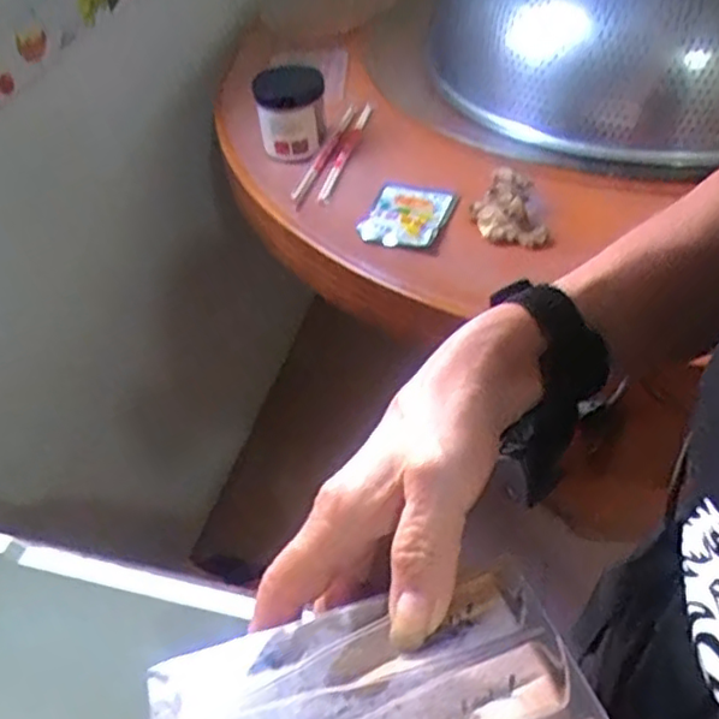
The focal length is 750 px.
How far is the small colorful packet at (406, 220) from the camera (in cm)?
83.0
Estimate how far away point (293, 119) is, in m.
0.887
